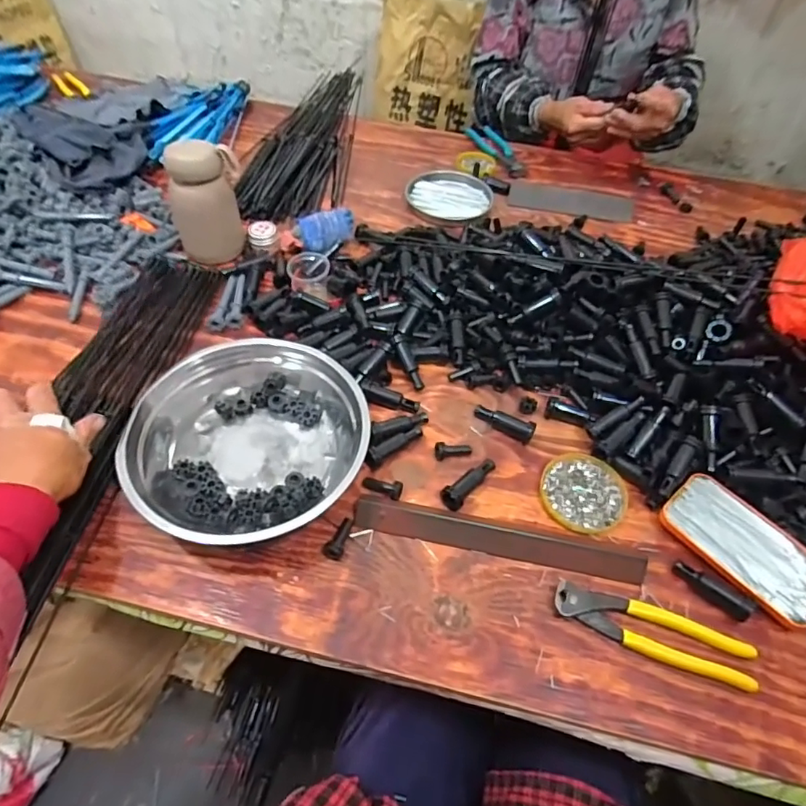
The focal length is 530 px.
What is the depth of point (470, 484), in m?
0.513
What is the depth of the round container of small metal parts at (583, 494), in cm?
53.0
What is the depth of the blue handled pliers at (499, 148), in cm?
94.5
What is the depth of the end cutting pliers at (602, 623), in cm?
44.8
